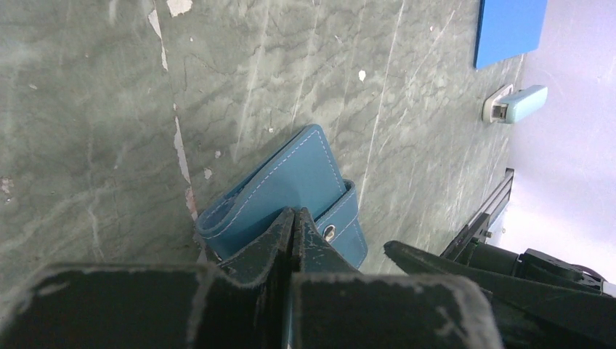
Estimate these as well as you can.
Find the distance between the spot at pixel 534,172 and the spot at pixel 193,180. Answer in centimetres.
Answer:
68.9
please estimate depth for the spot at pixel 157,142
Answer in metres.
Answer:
0.108
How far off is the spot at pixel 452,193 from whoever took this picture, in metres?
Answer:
0.366
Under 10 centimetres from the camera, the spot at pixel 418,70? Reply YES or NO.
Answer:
NO.
